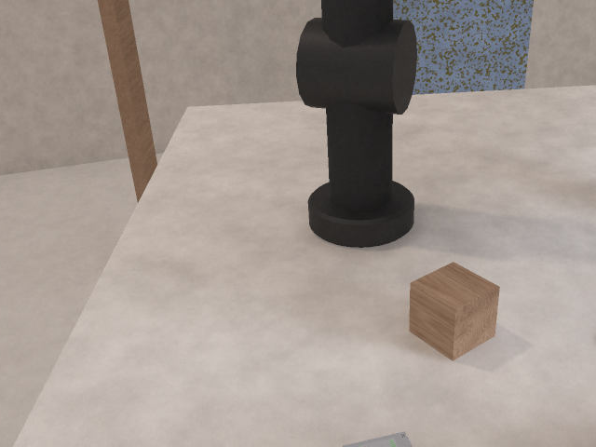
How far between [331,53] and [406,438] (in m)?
0.387

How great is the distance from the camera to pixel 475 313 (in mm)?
552

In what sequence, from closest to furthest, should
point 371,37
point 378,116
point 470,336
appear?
1. point 470,336
2. point 371,37
3. point 378,116

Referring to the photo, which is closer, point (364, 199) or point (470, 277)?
point (470, 277)

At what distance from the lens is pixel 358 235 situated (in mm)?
725

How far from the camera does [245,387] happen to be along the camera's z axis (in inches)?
21.51

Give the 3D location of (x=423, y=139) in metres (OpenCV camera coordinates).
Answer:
(0.195, -0.131, 1.016)

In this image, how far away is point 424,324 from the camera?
57.5cm

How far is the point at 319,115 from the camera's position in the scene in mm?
1146

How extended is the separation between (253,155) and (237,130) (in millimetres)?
121

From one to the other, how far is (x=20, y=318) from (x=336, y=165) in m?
1.572

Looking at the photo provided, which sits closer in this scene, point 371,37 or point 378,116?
point 371,37

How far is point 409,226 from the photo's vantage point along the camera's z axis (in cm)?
75.2

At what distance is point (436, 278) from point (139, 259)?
34.6cm

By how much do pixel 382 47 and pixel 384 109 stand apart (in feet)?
0.211

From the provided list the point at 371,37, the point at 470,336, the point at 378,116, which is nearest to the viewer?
the point at 470,336

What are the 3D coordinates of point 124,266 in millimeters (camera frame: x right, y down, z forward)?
(-193, 48, 732)

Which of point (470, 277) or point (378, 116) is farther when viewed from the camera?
point (378, 116)

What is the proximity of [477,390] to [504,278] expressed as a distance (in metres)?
0.171

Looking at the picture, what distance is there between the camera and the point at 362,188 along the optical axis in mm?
726

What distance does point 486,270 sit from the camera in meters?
0.679

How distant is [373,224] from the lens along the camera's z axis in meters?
0.719

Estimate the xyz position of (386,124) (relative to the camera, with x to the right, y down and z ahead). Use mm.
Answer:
(96, -107, 705)
